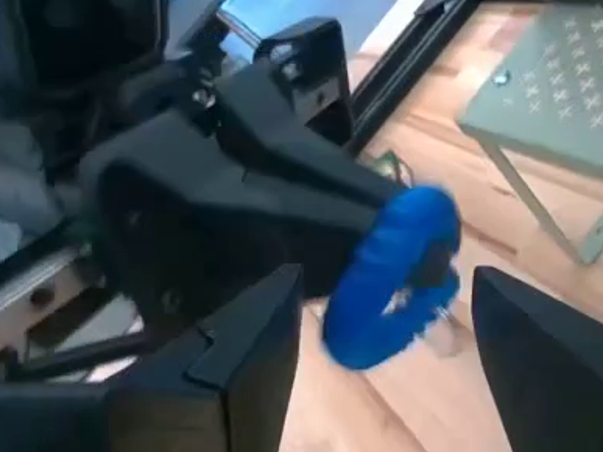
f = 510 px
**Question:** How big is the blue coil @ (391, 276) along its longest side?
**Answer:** 46 millimeters

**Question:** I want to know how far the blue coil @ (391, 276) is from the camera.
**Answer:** 110 millimeters

